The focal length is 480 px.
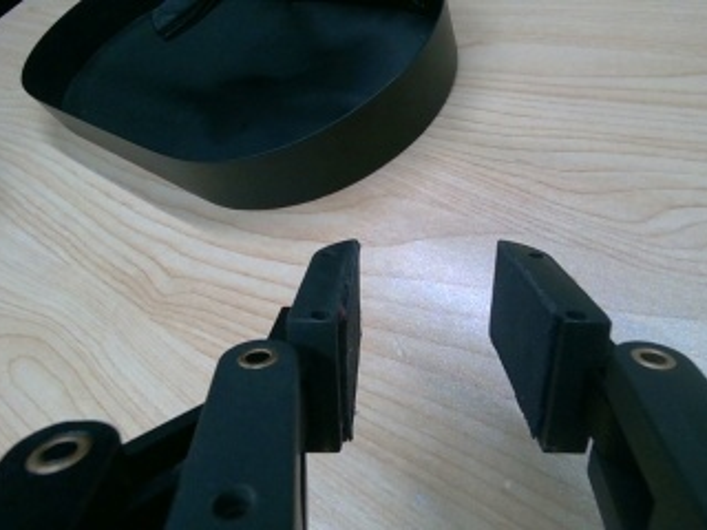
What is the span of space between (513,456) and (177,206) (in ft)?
0.594

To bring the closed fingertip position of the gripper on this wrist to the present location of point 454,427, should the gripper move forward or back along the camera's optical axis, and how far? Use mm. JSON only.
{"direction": "forward", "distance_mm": 20}

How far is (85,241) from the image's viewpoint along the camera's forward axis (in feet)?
0.790

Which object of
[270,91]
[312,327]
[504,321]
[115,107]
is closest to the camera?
[312,327]

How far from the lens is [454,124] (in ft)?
0.642

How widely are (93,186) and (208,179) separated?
10.7cm

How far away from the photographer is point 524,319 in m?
0.084

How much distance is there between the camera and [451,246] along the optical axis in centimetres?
16.4

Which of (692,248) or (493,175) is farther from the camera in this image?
(493,175)

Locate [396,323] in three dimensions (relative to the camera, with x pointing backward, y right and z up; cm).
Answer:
(-15.5, 1.4, -1.9)

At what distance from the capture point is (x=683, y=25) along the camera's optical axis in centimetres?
18.2

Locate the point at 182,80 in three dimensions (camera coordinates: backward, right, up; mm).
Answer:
(-294, -102, 111)

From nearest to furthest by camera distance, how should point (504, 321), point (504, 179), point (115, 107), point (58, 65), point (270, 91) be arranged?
point (504, 321) < point (504, 179) < point (270, 91) < point (115, 107) < point (58, 65)

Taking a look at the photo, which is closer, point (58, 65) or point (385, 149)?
point (385, 149)

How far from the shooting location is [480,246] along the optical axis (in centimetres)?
16.0

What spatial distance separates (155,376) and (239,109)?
5.67 inches

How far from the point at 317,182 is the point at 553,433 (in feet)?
0.449

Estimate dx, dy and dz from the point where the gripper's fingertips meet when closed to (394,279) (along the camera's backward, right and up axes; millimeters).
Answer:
(-53, -3, 2)

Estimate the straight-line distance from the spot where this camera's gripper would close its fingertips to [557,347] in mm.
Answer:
43

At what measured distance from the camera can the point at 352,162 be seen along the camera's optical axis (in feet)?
0.615

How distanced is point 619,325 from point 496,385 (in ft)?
0.127

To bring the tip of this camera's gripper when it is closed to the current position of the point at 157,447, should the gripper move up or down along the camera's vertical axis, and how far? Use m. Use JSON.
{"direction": "down", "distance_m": 0.018}

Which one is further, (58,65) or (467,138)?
(58,65)

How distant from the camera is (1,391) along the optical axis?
0.203m

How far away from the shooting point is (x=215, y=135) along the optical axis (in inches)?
9.80

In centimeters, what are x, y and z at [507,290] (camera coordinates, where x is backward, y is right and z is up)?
(-9.4, 3.1, -0.5)

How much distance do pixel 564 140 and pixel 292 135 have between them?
12.0cm
